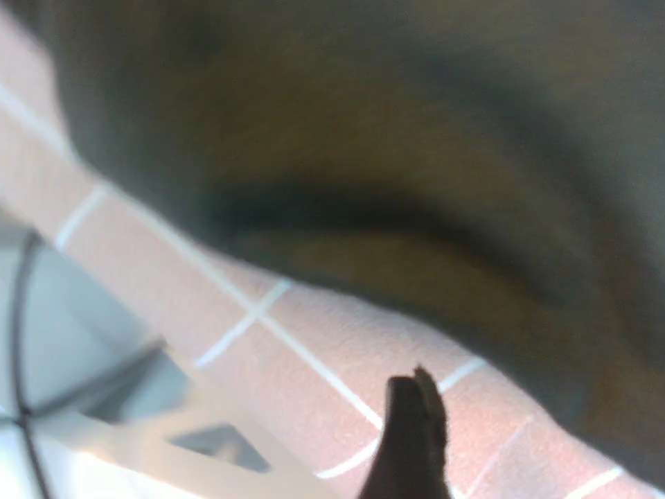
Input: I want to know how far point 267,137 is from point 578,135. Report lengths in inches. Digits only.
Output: 2.6
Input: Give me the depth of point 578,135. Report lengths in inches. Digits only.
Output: 5.2
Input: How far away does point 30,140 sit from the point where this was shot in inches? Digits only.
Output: 6.1
